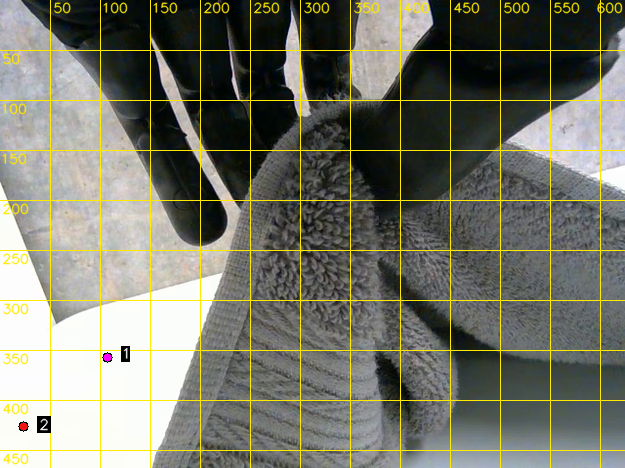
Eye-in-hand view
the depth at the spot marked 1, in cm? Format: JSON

{"result_cm": 42.8}

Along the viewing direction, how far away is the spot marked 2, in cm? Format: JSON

{"result_cm": 33.3}

